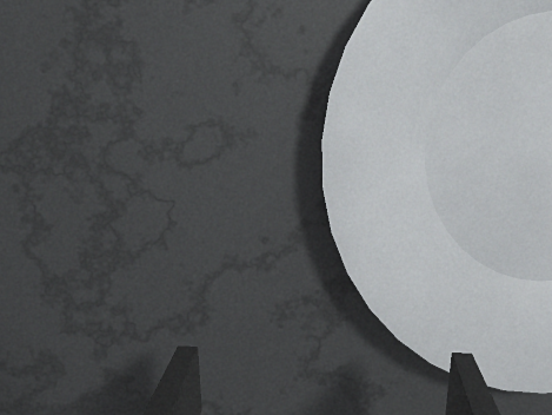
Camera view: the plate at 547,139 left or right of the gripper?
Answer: Right
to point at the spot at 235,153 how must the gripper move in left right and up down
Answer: 32 mm left and 59 mm up
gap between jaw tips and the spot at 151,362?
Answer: Roughly 71 mm
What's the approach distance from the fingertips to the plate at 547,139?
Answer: Roughly 56 mm
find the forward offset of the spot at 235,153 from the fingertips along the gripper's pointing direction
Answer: Roughly 43 mm
